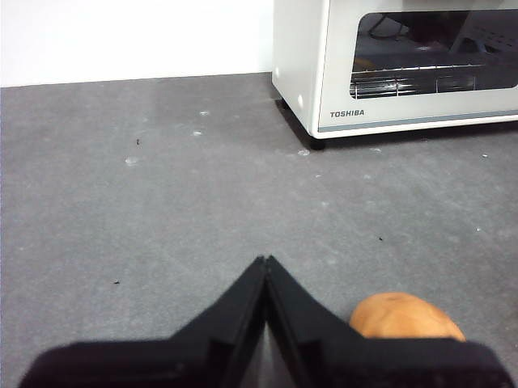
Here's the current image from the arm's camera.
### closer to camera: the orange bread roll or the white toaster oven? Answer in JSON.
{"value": "orange bread roll"}

